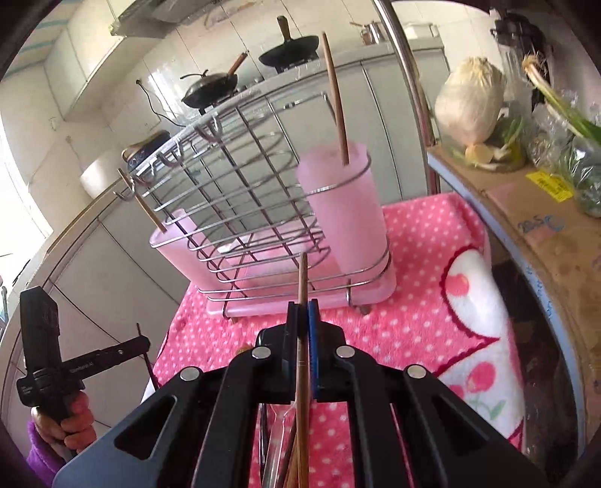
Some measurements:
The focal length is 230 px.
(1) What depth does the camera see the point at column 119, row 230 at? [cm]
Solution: Roughly 79.7 centimeters.
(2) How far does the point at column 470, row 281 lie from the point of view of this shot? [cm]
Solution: Somewhere near 20.6 centimeters.
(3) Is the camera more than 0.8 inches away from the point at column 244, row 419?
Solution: Yep
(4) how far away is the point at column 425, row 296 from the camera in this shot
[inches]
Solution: About 9.0 inches from the camera.
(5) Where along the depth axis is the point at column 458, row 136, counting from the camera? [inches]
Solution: The depth is 11.5 inches.
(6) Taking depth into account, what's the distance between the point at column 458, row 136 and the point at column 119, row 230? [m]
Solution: About 1.197 meters apart.
